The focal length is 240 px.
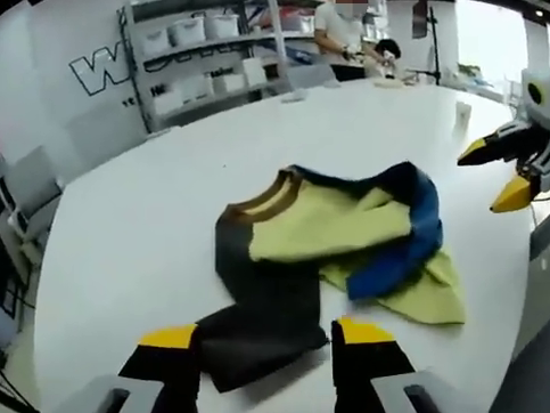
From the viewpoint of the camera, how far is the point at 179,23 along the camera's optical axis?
60.79 inches

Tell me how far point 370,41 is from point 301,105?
3.53m

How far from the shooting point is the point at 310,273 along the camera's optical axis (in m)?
0.25

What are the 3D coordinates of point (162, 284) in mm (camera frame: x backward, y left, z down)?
(-272, 143, 98)

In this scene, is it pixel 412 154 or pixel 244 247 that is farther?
pixel 412 154

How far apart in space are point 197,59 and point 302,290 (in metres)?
2.93

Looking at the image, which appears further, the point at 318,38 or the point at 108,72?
the point at 108,72

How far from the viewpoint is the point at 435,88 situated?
4.385ft

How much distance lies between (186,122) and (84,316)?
98.70 inches

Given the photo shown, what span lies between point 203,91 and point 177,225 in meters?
2.21

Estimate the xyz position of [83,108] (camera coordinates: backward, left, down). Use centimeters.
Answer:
(-172.2, 191.0, -100.8)

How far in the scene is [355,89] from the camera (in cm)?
121.0

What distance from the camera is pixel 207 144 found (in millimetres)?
698

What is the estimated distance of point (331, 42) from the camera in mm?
1468

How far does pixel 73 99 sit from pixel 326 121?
2467mm

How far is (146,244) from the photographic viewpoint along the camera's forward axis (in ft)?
1.12

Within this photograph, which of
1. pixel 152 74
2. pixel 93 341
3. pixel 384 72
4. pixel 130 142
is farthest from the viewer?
pixel 152 74

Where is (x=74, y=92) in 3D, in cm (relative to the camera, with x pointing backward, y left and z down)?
(-158.4, 197.6, -116.0)

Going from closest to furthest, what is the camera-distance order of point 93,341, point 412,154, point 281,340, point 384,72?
point 281,340, point 93,341, point 412,154, point 384,72

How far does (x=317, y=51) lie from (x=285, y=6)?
0.98 m

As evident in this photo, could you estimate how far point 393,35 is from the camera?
369.6cm

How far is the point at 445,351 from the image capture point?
152mm

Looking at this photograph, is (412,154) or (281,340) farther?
(412,154)
